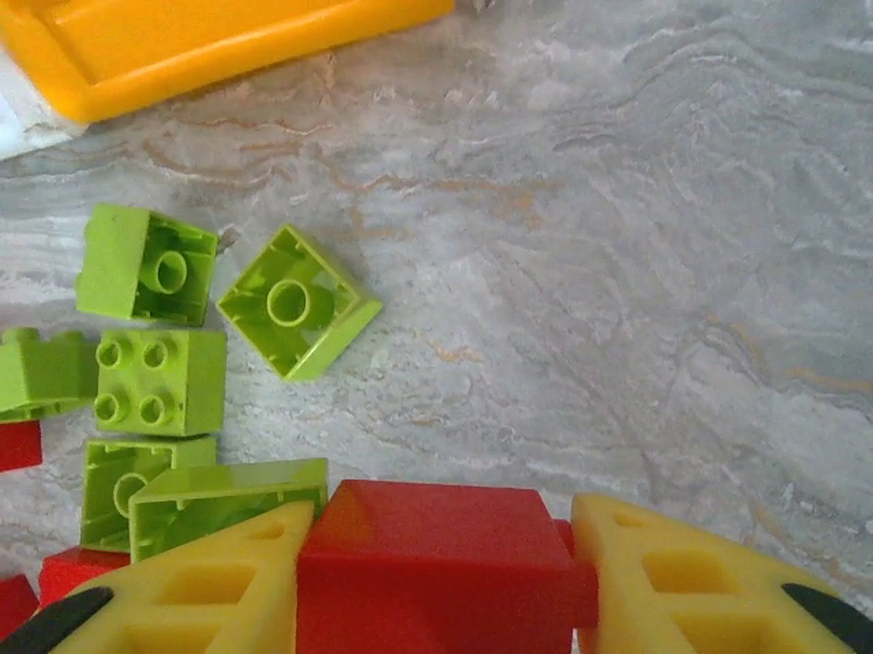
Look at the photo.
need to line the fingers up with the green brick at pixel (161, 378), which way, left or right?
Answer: left
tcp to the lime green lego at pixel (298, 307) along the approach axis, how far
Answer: ~2.9 inches
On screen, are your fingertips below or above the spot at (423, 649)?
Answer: above
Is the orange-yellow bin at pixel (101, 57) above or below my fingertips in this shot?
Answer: above
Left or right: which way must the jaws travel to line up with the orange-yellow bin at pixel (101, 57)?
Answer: left
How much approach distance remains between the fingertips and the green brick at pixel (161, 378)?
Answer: ~2.6 inches
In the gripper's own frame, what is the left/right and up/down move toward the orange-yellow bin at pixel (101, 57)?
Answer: 3.6 inches left, 3.0 inches up
